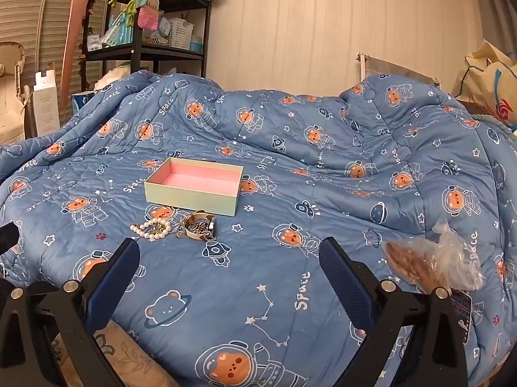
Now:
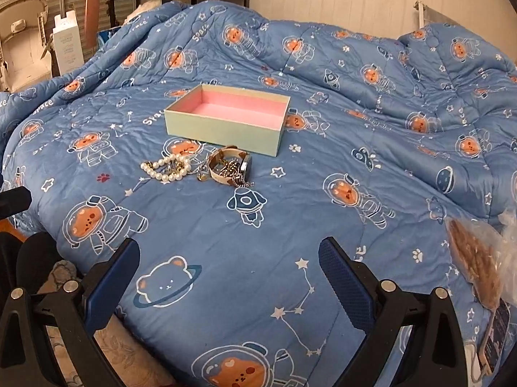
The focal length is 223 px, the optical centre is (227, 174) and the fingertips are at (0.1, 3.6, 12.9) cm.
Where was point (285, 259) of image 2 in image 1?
[249, 286]
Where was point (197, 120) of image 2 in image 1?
[171, 190]
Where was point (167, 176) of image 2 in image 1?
[153, 235]
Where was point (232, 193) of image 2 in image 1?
[205, 246]
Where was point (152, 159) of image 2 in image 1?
[138, 222]
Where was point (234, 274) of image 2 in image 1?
[215, 299]
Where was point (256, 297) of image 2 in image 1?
[233, 312]
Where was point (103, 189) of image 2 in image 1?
[103, 245]
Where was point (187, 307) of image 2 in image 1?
[185, 323]
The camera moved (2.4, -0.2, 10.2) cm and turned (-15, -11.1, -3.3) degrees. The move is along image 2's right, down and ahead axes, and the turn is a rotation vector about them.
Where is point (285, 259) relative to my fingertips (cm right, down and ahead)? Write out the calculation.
In image 1: (249, 286)
Lens distortion: too large to triangulate
Depth by eye ≈ 21.0 cm
Right of the camera ≈ 5.8 cm
Down from the camera ≈ 8.6 cm
Offset = (right, down, depth) − fingertips = (5.8, 8.6, 21.0) − (0.1, 3.6, 12.9) = (5.7, 5.0, 8.1) cm
Between the fingers? no
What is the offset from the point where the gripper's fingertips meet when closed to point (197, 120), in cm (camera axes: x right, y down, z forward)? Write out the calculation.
In image 1: (171, 190)
Lens distortion: too large to triangulate
Depth by eye ≈ 35.2 cm
Right of the camera ≈ -4.8 cm
Down from the camera ≈ -8.9 cm
Offset = (right, down, depth) − fingertips = (-4.8, -8.9, 35.2) − (0.1, 3.6, 12.9) = (-4.9, -12.5, 22.3) cm
Between the fingers? no
